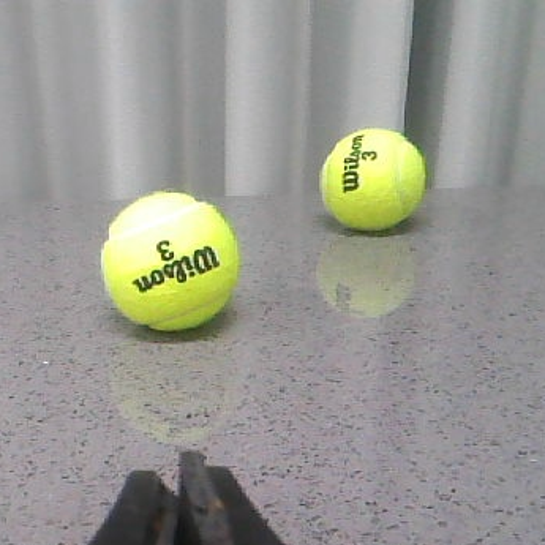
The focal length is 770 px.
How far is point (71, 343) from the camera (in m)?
0.385
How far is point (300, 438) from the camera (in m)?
0.294
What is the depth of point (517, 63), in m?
0.631
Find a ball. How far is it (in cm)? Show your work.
Position in the image: (375, 169)
Endpoints: (321, 179), (425, 179)
Span in pixels = 425 - 321 = 104 px
Physical span ≈ 6.7 cm
Depth = focal length × physical span / span in pixels = 770 × 6.7 / 104 = 49.6 cm
